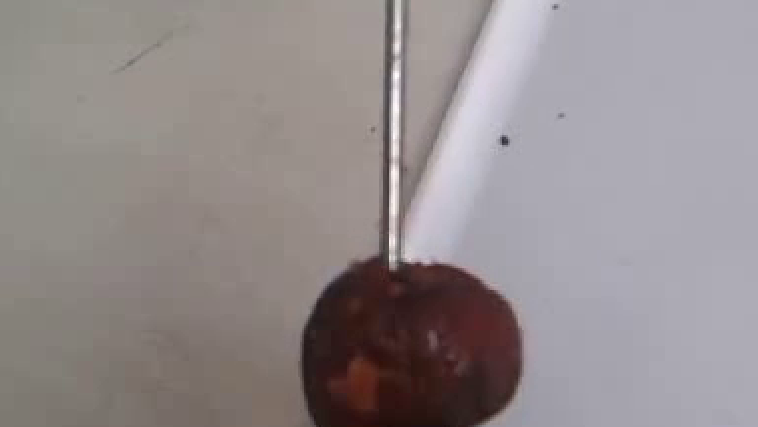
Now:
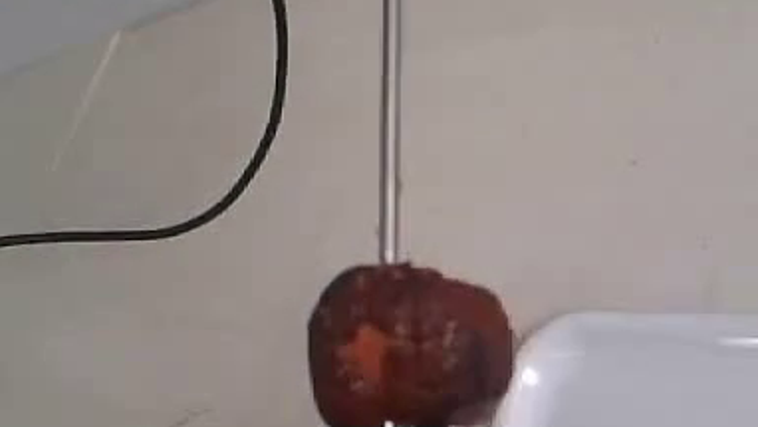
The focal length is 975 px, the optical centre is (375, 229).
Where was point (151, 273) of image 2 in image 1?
out of view
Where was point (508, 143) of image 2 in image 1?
out of view
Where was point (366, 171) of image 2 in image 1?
out of view
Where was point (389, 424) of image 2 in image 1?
moved
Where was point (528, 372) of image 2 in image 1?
out of view
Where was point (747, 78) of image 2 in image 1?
out of view
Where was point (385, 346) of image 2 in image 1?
moved
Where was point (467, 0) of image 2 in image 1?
out of view
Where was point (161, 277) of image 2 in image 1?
out of view
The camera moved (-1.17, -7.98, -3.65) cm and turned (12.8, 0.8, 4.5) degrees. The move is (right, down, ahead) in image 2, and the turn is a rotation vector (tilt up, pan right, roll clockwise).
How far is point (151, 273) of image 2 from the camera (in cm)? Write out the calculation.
Match in image 1: out of view, so can't triangulate
Estimated depth ≈ 65.3 cm
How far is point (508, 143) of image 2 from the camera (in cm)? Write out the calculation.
Match in image 1: out of view, so can't triangulate
Estimated depth ≈ 45.8 cm
